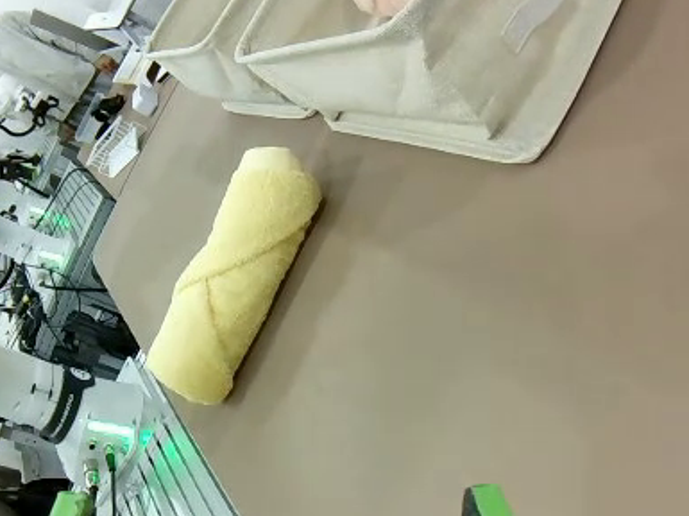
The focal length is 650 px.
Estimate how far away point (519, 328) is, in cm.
34.5
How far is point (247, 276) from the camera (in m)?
0.528
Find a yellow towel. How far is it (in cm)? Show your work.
Location: (224, 294)
Edge pixels: (176, 391), (292, 154)
Apparent size = √((292 − 176)² + (391 − 154)²) = 264 px
Real size ≈ 21.8 cm
Distance from the camera = focal length × real size / apparent size = 650 × 21.8 / 264 = 53.7 cm
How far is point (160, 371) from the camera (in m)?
0.544
